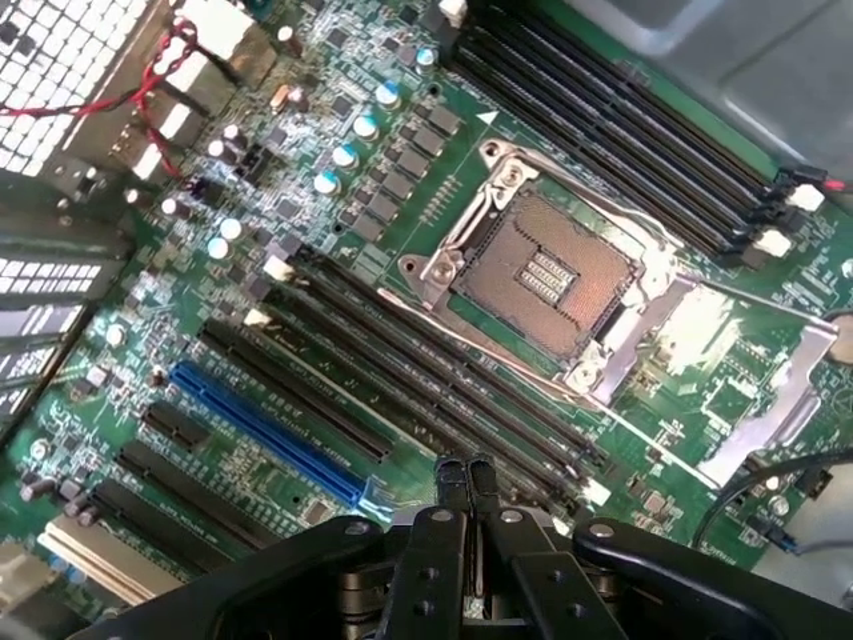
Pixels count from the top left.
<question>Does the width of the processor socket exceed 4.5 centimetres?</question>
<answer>Yes</answer>
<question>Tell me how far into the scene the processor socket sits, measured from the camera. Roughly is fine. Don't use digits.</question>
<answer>Twenty-one centimetres</answer>
